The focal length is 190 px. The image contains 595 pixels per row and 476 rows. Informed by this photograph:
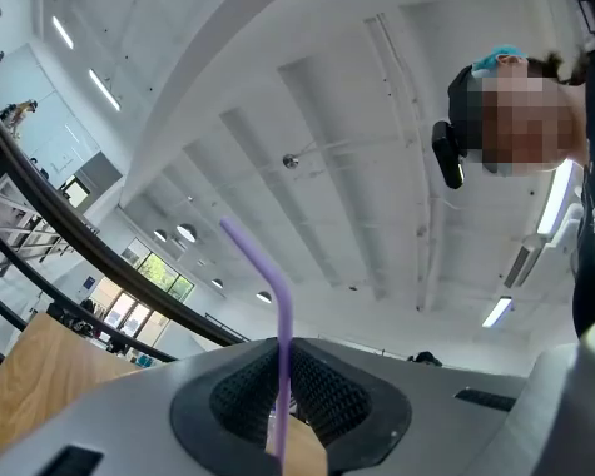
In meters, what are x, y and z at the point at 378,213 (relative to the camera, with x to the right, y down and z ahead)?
(1.453, -0.443, 3.275)

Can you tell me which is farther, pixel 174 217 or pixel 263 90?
pixel 174 217

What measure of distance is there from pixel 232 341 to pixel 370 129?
2729 mm

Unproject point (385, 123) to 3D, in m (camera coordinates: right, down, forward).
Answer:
(1.100, -1.427, 2.092)

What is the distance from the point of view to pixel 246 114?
292.5 cm

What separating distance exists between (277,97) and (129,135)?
144.85 inches

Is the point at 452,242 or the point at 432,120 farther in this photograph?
the point at 452,242

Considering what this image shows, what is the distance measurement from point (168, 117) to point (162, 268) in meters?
6.232

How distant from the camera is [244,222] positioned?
5.195 metres

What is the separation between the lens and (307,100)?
7.602 ft

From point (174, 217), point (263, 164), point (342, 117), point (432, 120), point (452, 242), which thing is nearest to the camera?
point (432, 120)

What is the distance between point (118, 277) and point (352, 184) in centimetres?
320.5

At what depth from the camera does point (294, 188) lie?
3.782 m

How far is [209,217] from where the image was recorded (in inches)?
215.13

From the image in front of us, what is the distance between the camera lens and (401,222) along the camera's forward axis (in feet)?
10.293

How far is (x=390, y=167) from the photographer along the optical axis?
8.291 feet

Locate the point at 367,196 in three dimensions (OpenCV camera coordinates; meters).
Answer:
(1.189, -0.715, 3.123)

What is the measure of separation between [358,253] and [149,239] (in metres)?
6.660

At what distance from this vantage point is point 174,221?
6090mm

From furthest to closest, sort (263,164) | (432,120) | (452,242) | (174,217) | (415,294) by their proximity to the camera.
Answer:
(174,217)
(415,294)
(263,164)
(452,242)
(432,120)

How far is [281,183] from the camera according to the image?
12.594 ft

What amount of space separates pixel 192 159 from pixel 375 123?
12.859 ft

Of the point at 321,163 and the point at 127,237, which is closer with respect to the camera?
the point at 321,163
